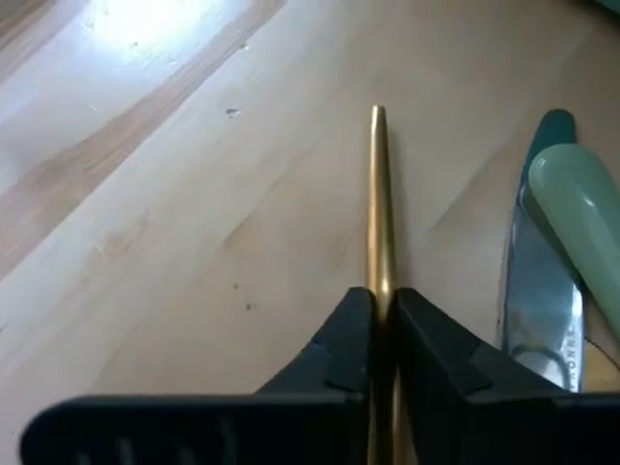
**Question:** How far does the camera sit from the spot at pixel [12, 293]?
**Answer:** It's roughly 120 mm from the lens.

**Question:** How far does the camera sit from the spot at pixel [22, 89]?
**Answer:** It's roughly 139 mm from the lens.

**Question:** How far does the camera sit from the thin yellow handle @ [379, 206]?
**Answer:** It's roughly 105 mm from the lens.

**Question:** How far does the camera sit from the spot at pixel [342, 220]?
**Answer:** It's roughly 110 mm from the lens.

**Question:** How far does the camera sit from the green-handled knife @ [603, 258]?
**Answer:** It's roughly 87 mm from the lens.

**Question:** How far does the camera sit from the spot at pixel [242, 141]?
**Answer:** It's roughly 122 mm from the lens.

